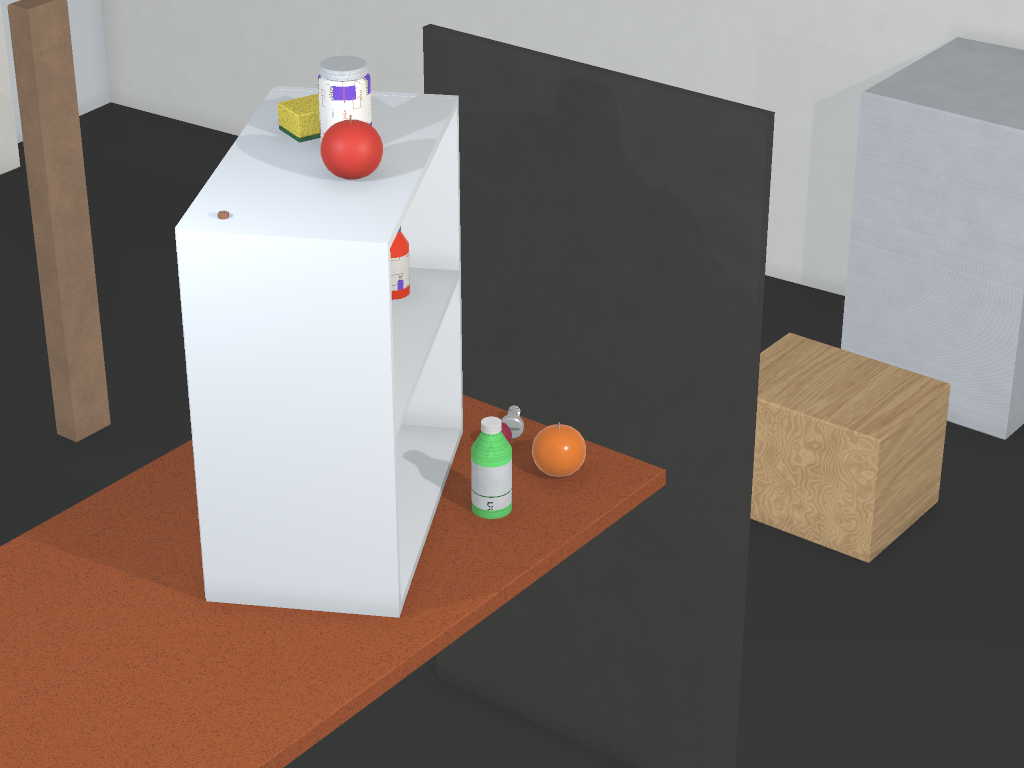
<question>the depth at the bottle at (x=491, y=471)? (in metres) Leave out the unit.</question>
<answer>3.19</answer>
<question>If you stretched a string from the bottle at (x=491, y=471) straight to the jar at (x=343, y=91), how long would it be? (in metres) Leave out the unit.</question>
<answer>0.62</answer>
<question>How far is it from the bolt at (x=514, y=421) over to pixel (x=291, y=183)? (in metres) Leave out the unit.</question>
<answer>0.69</answer>
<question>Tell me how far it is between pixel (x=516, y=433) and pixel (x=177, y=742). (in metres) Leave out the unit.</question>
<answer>0.89</answer>
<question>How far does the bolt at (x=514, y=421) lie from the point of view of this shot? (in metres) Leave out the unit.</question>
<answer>3.42</answer>
